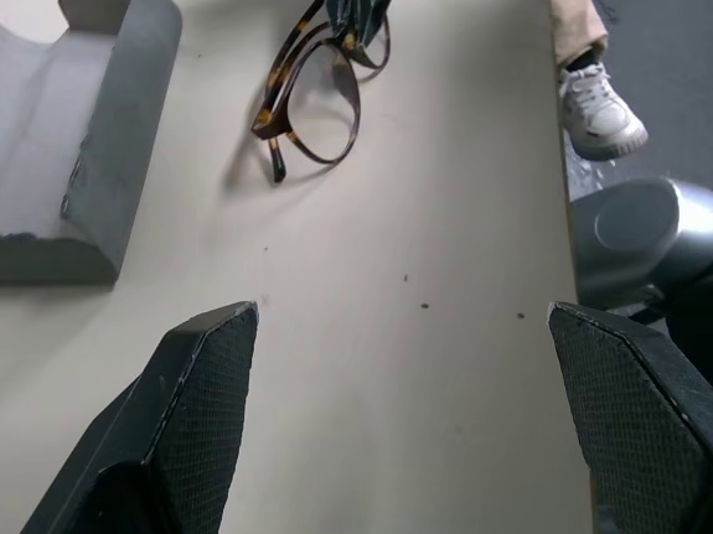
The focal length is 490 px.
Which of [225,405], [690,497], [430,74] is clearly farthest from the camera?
[430,74]

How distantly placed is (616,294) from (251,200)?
312 millimetres

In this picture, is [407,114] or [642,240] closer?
[407,114]

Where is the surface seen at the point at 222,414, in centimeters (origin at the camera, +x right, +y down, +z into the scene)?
(-2.2, 2.5, 8.1)

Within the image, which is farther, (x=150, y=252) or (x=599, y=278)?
(x=599, y=278)

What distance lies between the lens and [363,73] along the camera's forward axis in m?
0.25

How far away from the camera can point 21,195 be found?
18.7cm

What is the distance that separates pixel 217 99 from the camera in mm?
240

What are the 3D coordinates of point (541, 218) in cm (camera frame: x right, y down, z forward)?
(7.6, -2.0, 20.1)

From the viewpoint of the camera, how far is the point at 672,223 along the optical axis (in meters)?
0.34

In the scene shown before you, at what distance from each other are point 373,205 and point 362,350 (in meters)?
0.07

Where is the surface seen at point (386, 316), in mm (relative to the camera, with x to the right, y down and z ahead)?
(11, 18, 178)

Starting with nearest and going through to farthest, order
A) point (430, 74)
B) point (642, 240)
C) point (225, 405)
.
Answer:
point (225, 405)
point (430, 74)
point (642, 240)

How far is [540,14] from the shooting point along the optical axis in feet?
0.90

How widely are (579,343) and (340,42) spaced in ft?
0.64

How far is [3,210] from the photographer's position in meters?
0.18

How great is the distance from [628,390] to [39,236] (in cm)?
18.4

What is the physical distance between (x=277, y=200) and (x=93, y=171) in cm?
6.9

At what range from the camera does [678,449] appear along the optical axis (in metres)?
0.06

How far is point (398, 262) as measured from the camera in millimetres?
191

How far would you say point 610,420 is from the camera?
0.255 feet

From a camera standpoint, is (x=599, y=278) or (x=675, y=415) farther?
(x=599, y=278)

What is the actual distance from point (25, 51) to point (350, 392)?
0.25 metres
